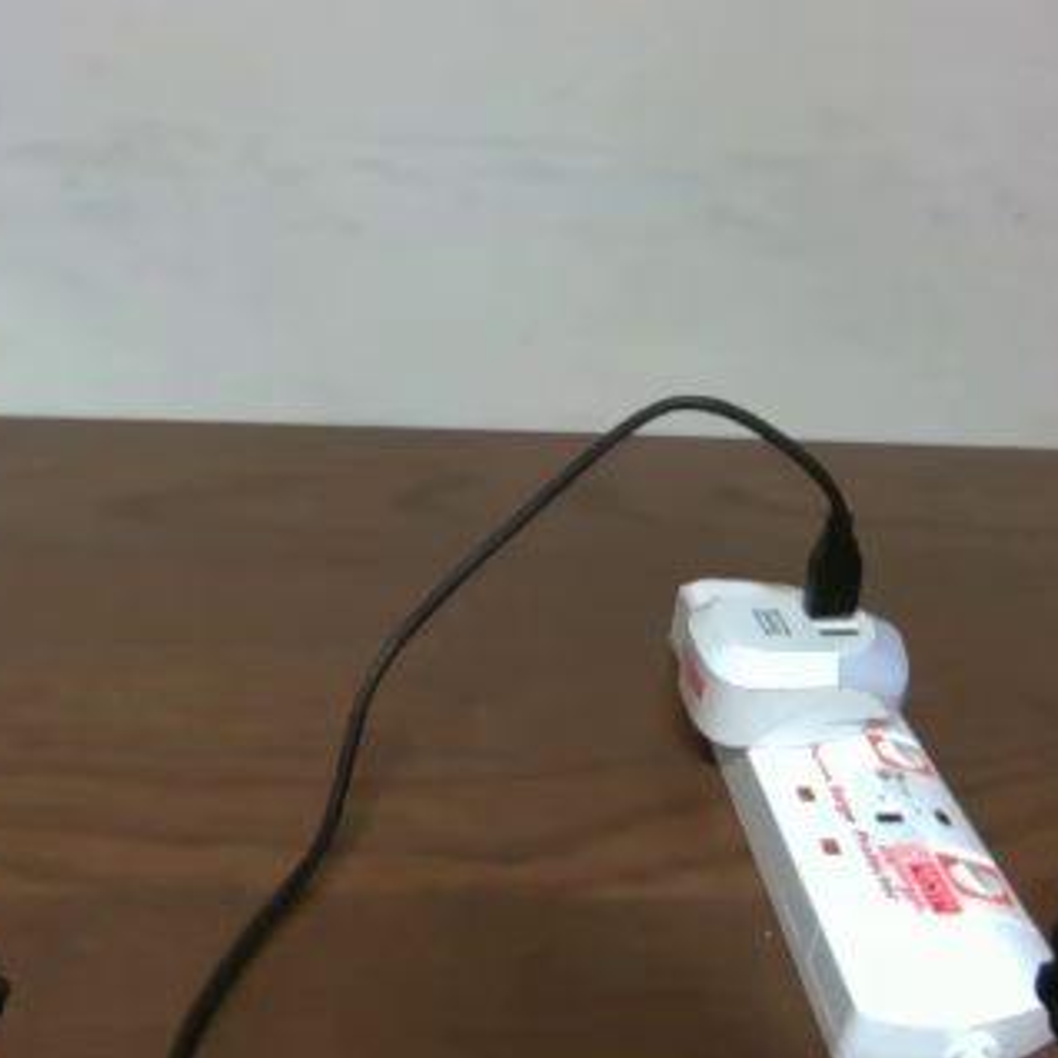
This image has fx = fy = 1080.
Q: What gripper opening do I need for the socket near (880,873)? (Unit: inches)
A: 2.4 inches or so.
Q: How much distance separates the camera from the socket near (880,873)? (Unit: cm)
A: It's 29.8 centimeters away.
